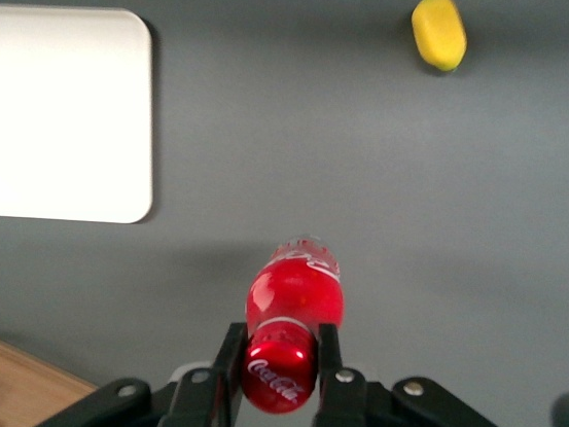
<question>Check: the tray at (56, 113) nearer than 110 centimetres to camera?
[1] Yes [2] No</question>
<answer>[1]</answer>
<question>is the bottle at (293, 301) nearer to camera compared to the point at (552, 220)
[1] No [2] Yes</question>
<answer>[2]</answer>
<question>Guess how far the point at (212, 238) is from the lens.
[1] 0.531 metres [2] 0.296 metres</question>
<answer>[1]</answer>
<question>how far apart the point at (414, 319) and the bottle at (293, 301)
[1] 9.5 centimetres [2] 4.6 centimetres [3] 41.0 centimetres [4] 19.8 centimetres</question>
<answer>[3]</answer>
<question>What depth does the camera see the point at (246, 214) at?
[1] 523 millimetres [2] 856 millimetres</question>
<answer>[1]</answer>
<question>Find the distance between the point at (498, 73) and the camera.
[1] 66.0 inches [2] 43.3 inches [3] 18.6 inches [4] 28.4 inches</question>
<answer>[3]</answer>
